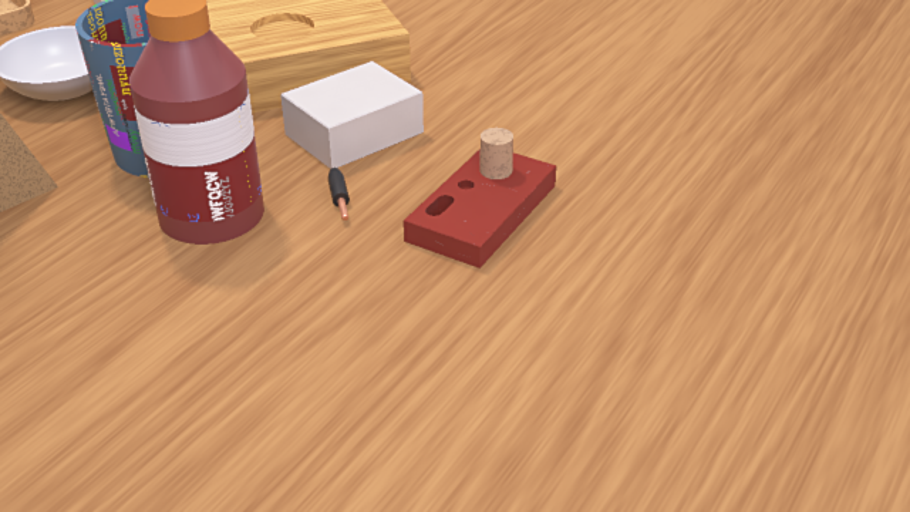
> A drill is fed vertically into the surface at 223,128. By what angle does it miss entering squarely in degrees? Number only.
90
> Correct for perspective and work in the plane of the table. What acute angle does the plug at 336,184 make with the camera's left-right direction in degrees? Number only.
78
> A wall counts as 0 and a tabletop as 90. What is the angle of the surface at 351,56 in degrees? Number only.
0
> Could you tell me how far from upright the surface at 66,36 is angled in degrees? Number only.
24
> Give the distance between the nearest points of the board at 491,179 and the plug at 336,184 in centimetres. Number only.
4
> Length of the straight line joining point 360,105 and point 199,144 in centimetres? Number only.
13
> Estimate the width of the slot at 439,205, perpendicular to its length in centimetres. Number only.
1
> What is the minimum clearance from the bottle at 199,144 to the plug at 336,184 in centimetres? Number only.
4
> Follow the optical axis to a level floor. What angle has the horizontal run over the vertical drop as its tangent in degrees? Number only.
53
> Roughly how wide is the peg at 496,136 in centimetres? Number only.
2
